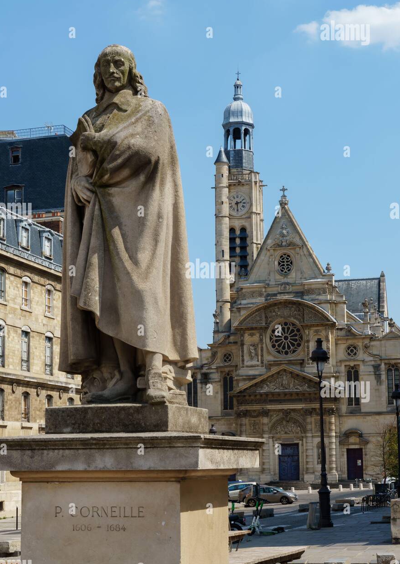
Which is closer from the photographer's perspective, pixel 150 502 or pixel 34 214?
pixel 150 502

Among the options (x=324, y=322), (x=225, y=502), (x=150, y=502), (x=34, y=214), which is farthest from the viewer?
(x=324, y=322)

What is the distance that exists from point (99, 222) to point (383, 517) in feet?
81.1

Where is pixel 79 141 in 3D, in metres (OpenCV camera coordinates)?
(-0.79, -0.92, 5.90)

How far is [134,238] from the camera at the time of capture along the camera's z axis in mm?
5559

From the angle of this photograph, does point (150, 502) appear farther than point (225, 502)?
No

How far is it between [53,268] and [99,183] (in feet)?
128

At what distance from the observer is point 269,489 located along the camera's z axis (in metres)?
48.8

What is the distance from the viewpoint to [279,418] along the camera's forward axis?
70.2m

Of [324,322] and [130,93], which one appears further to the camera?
[324,322]

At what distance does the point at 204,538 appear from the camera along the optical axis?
5408 mm

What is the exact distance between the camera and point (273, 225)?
75.1 m

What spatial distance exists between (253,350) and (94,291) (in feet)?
220

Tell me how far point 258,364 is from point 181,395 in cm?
6675

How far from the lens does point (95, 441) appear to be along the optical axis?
16.6 ft

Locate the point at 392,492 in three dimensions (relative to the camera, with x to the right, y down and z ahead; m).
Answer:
(8.74, 9.55, 40.42)

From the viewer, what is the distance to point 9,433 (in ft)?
127

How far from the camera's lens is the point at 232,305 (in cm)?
7895

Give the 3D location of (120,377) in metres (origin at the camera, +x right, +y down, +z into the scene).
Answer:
(-0.50, 0.60, 5.65)

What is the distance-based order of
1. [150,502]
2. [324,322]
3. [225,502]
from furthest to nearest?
[324,322]
[225,502]
[150,502]

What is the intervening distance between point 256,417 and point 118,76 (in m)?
65.7

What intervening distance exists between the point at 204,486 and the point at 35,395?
37293 millimetres

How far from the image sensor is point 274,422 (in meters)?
70.3
